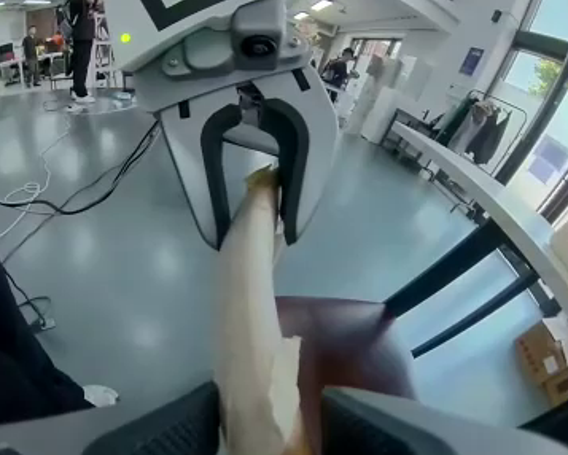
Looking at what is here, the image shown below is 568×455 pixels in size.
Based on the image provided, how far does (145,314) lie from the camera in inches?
29.66

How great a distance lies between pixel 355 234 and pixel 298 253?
54.3 cm

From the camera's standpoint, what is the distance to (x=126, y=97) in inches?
110.66

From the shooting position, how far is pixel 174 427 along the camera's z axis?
5.4 centimetres

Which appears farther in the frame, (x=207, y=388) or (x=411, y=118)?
(x=411, y=118)

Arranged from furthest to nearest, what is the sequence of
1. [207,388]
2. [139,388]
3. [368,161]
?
[368,161] > [139,388] > [207,388]

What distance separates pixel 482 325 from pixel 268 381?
191.5cm

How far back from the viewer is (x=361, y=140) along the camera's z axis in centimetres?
422.7

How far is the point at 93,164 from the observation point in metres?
1.395

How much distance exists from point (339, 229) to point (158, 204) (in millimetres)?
1127

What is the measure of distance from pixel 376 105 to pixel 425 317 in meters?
4.255

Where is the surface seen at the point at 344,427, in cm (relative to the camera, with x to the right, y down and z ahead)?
(2.2, 6.8, 6.4)

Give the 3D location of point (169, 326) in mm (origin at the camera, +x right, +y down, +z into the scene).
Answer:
(-411, 344, 750)

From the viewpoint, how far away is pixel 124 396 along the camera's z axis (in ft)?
1.697

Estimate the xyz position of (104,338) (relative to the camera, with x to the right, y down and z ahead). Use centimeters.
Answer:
(-60.8, 35.0, 62.9)

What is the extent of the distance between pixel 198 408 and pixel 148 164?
1827 millimetres

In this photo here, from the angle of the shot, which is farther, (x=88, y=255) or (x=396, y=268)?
(x=396, y=268)

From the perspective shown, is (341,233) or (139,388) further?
(341,233)

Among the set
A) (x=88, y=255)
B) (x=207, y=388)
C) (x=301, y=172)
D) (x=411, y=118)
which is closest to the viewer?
(x=207, y=388)

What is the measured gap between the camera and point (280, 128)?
16.3cm

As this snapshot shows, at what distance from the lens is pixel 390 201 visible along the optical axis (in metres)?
2.334

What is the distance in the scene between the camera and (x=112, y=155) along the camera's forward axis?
60.94 inches

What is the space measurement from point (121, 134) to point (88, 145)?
0.341 meters
